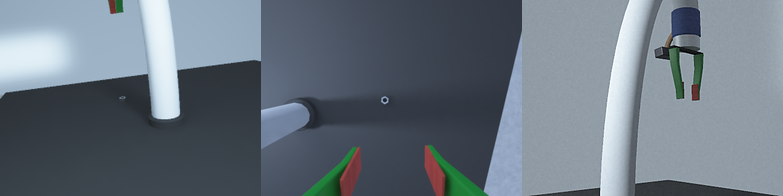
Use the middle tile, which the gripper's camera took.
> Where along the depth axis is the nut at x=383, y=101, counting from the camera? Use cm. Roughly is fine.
38
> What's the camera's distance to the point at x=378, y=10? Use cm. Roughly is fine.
36
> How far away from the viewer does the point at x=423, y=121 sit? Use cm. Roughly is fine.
39
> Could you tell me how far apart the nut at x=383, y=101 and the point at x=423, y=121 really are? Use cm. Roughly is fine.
13
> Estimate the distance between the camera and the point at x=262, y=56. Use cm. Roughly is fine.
38
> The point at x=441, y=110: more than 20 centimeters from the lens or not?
yes
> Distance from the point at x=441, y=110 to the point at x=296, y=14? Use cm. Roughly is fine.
46
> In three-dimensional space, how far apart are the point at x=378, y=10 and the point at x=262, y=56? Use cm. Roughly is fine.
33
